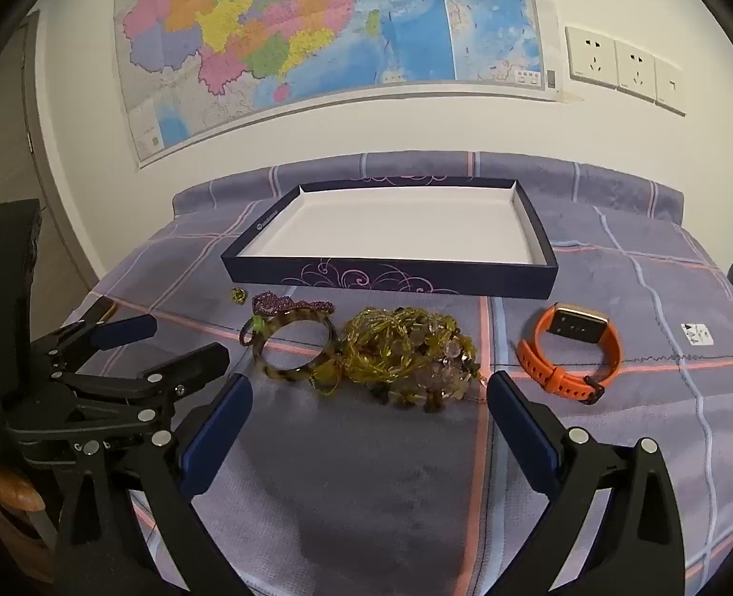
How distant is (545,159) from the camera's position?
342mm

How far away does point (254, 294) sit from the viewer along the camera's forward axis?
0.858ft

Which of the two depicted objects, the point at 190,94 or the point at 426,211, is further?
the point at 190,94

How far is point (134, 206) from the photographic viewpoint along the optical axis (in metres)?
0.675

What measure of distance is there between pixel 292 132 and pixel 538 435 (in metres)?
0.525

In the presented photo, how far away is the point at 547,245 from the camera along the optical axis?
0.202 meters

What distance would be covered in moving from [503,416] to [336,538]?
0.097 metres

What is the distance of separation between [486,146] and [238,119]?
0.440 metres

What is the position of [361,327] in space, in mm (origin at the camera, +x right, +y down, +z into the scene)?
(-3, 18, 182)

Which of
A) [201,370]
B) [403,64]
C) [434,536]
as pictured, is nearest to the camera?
[434,536]

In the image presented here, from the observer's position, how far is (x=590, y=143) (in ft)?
0.992

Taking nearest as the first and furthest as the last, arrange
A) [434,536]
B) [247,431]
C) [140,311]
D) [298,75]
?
[434,536], [247,431], [140,311], [298,75]

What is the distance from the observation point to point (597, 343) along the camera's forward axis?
15.5cm

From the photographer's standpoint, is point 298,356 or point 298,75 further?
point 298,75

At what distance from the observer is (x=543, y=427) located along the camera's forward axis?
0.068 metres

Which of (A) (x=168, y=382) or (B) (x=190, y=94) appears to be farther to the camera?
(B) (x=190, y=94)

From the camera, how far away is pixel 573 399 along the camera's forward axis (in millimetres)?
131

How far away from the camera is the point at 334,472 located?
13.2cm

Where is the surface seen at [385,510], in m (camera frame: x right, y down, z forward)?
(0.009, 0.102, 0.113)

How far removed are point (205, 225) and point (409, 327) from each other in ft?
1.341

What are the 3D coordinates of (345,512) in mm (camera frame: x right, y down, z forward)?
(-10, 105, 114)

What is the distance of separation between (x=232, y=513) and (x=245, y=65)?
59.5 centimetres

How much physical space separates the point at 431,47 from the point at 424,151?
16.9cm
